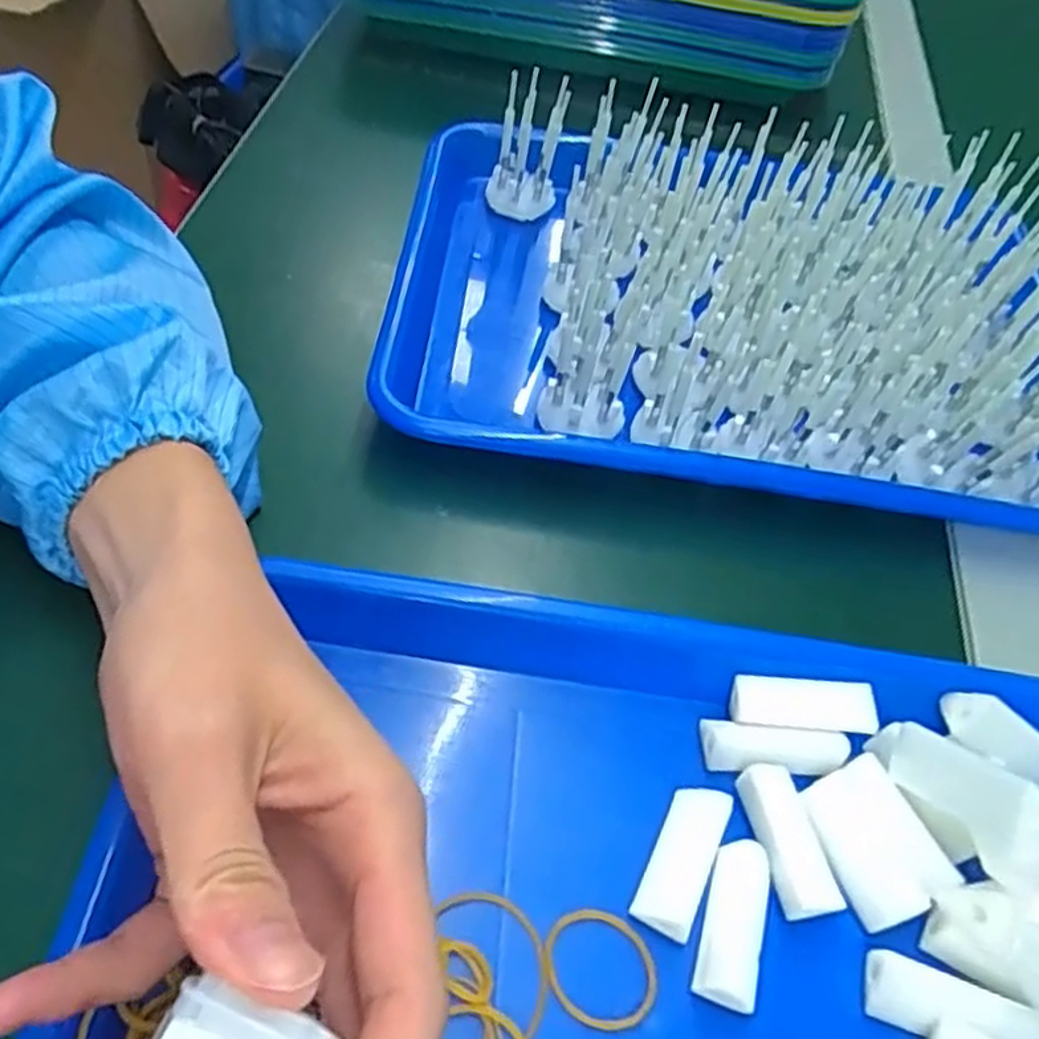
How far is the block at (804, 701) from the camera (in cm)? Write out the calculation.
Endpoints: (729, 699), (877, 711)
Real size: about 5.2 cm
Apparent size = sqrt((877 - 729)^2 + (711 - 699)^2) = 148 px
Focal length: about 860 px
Depth = focal length * real size / apparent size = 860 * 5.2 / 148 = 30.2 cm
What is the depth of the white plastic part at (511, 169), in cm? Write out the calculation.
Endpoints: (539, 69), (506, 218)
Real size: about 8.3 cm
Apparent size = sqrt((539 - 506)^2 + (218 - 69)^2) = 153 px
Depth = focal length * real size / apparent size = 860 * 8.3 / 153 = 46.7 cm
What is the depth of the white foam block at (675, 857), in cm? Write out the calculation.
Endpoints: (705, 788), (656, 932)
Real size: about 4.8 cm
Apparent size = sqrt((705 - 656)^2 + (932 - 788)^2) = 152 px
Depth = focal length * real size / apparent size = 860 * 4.8 / 152 = 27.2 cm
